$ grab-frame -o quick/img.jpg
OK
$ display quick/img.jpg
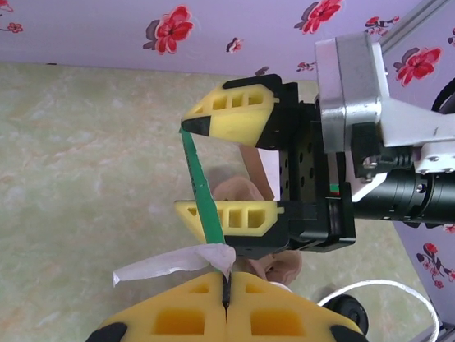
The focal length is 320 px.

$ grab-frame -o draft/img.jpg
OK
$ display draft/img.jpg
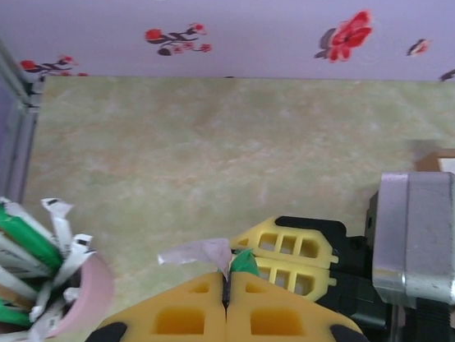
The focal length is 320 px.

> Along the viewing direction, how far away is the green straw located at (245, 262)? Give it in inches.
Approx. 6.8 in
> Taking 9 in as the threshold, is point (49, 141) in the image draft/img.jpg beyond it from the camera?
Yes
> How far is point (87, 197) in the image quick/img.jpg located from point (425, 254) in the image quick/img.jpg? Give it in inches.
Approx. 33.6 in
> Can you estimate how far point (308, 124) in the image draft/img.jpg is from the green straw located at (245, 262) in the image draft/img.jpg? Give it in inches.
Approx. 19.9 in
